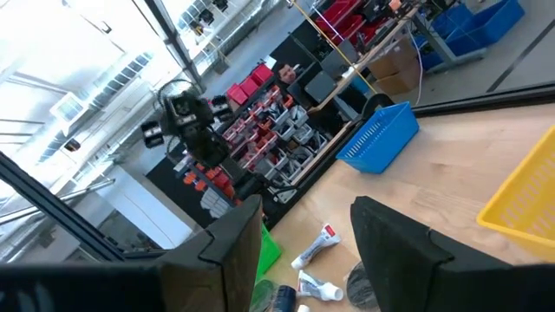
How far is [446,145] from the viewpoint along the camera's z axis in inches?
17.42

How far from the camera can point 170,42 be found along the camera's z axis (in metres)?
3.394

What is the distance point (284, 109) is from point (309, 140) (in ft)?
1.152

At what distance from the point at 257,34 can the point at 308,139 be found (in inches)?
101.29

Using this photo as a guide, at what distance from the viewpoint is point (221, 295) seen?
0.190ft

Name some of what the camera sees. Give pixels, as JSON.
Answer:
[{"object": "yellow plastic mesh tray", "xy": [529, 195]}, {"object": "blue plastic mesh tray", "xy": [379, 139]}]

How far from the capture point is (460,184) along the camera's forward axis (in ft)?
1.164

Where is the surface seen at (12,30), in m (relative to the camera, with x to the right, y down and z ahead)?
(-2.316, -1.114, 2.425)

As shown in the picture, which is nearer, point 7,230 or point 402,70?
point 402,70

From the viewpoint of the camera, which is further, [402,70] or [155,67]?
[155,67]

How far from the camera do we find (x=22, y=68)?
2785 millimetres

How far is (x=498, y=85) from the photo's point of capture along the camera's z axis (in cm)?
204.1

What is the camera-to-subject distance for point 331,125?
2619 millimetres

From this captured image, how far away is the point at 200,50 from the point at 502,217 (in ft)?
14.198

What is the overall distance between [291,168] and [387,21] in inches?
64.21

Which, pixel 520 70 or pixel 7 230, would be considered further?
pixel 7 230

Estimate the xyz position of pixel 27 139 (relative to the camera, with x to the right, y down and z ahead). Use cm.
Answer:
(-310.6, -24.7, 342.5)

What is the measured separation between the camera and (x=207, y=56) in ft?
13.876
